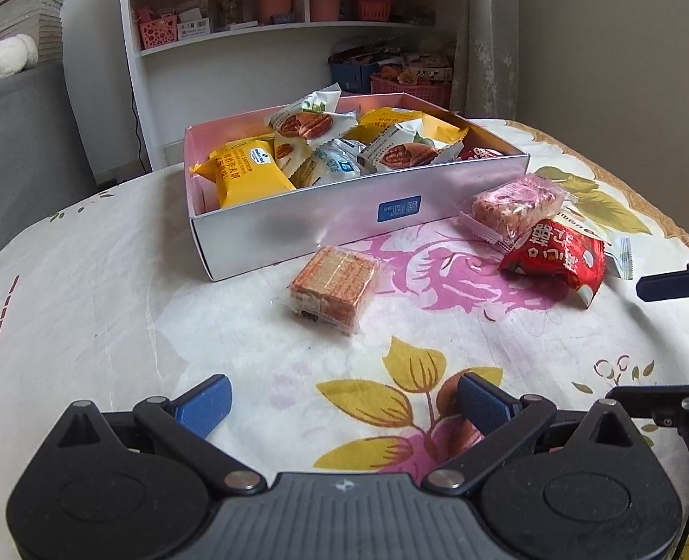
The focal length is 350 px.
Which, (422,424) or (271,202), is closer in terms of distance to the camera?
(422,424)

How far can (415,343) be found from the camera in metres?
0.161

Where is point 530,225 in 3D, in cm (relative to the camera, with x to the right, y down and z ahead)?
(11.9, -3.6, 19.7)

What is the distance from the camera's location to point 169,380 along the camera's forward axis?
143mm

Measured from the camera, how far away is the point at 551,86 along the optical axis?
0.740 meters

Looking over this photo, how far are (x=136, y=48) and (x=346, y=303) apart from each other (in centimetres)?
81.0

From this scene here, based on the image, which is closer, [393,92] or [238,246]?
[238,246]

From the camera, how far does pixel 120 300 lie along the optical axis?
17.9 cm

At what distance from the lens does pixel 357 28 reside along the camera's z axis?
96.1 cm

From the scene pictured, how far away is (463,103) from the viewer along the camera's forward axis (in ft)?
2.643

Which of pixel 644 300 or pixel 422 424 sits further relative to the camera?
pixel 644 300

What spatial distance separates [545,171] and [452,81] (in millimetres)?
636

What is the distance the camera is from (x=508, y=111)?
83.0cm

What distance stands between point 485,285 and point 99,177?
1123 millimetres

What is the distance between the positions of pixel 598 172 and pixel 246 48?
1031 mm

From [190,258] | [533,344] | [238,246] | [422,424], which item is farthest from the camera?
[190,258]

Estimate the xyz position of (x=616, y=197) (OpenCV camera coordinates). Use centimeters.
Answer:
(31.8, -10.2, 30.4)

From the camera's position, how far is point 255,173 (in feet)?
0.676

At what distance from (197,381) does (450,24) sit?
3.898ft

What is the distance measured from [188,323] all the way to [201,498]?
130 mm

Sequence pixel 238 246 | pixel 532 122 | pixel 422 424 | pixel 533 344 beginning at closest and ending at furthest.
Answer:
pixel 422 424 → pixel 533 344 → pixel 238 246 → pixel 532 122

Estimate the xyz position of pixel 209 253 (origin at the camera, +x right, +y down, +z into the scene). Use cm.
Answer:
(-7.4, -1.5, 18.0)

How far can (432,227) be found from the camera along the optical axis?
0.231m
